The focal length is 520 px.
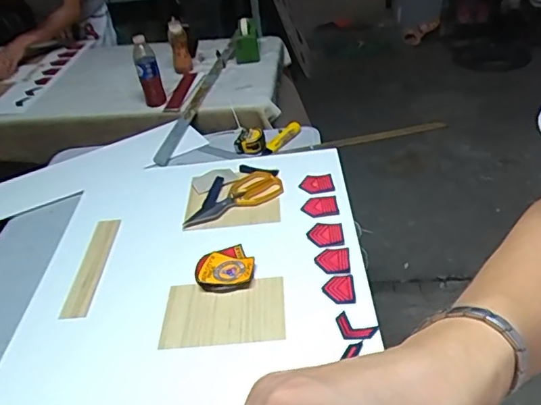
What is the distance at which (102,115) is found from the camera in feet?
5.169

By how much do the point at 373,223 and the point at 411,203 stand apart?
202 mm

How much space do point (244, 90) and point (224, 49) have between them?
39.2cm

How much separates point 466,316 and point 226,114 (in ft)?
4.445

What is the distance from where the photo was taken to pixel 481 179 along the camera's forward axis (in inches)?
87.04

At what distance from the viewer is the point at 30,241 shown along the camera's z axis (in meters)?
1.095

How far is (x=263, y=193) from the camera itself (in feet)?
3.591

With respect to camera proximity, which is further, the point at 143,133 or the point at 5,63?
the point at 5,63

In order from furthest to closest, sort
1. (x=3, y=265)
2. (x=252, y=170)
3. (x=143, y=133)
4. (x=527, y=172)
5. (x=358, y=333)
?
(x=527, y=172)
(x=143, y=133)
(x=252, y=170)
(x=3, y=265)
(x=358, y=333)

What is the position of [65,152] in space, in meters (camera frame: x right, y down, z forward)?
(-0.531, -0.129, 1.347)

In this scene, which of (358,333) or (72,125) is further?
(72,125)

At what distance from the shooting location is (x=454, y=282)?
1757mm

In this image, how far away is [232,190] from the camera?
1.110 m

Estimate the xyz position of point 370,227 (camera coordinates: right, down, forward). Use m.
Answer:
(0.389, 0.096, 2.018)

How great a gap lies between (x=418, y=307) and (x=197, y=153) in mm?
873

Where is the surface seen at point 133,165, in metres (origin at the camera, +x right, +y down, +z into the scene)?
(-0.334, -0.090, 1.270)

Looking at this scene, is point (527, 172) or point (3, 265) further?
point (527, 172)

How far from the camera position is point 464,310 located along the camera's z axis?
260 millimetres

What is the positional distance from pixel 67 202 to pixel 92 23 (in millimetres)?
1341

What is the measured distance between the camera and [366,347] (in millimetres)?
756

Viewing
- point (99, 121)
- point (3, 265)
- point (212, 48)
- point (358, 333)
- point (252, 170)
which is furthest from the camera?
point (212, 48)

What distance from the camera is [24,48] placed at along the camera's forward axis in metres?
1.945

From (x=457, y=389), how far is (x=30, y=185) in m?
1.273
